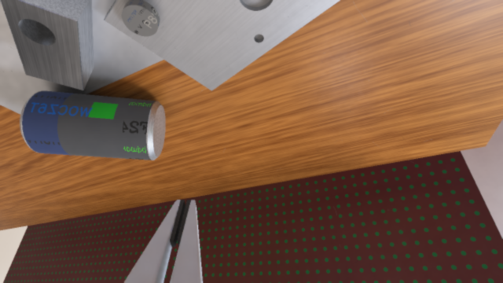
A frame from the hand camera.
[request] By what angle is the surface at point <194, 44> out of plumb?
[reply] ~90 deg
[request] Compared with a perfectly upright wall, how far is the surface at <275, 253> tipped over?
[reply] ~0 deg
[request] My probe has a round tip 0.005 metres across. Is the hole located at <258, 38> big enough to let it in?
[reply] Yes
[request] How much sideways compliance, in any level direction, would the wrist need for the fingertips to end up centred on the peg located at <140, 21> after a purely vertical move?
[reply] ~0.053 metres
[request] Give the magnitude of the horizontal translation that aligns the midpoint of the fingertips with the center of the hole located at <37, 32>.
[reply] ~0.123 metres
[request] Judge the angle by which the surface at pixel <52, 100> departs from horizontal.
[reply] ~79 deg
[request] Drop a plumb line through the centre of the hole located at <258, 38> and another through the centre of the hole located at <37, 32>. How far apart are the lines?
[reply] ~0.160 metres
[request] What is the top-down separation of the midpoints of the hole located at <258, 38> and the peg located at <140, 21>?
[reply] ~0.091 metres
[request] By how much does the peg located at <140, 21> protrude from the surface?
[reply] ~0.007 metres
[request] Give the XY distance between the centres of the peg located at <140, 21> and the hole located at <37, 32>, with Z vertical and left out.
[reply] ~0.070 metres
